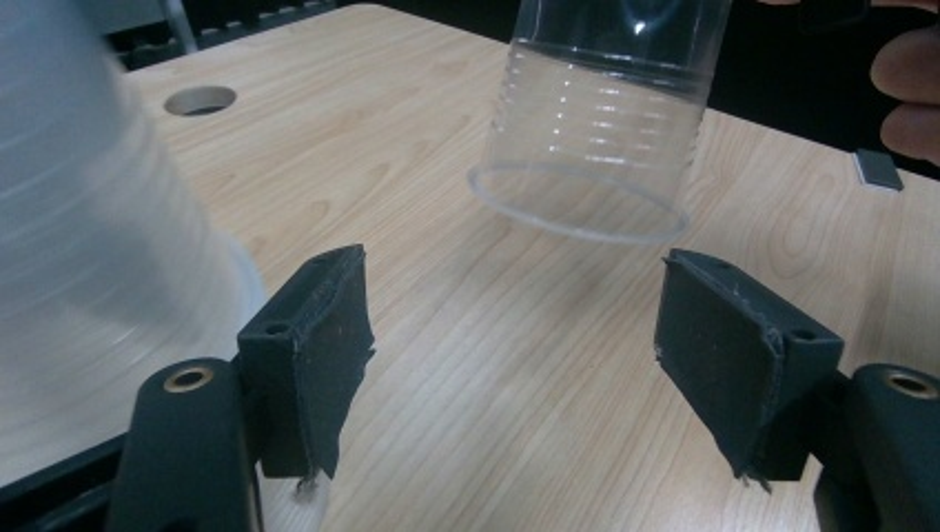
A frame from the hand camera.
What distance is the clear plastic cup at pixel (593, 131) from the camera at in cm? approx. 12.4 cm
